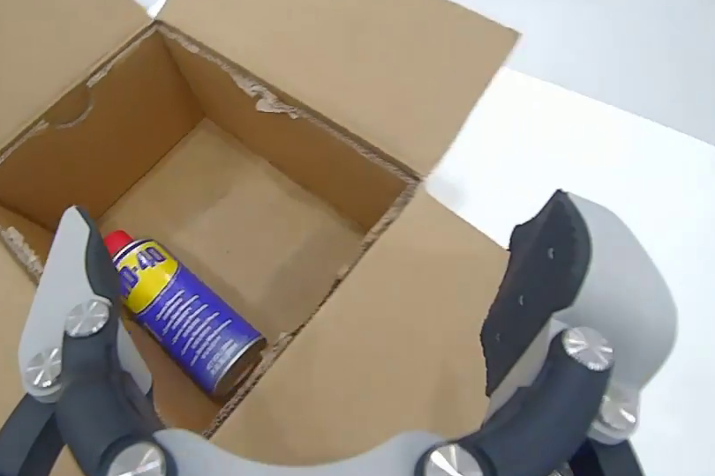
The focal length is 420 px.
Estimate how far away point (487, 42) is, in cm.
30.0
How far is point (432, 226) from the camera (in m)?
0.29
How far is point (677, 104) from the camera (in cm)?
114.8
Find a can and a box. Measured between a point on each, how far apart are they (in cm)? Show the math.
Can: at (178, 312), depth: about 37.9 cm
Box: at (331, 2), depth: about 34.6 cm
Difference in the image plane: about 29.8 cm
Depth difference = 37.9 - 34.6 = 3.3 cm
Straight-line distance = sqrt(difference in the image plane^2 + depth difference^2) = sqrt(29.8^2 + 3.3^2) = 30.0 cm
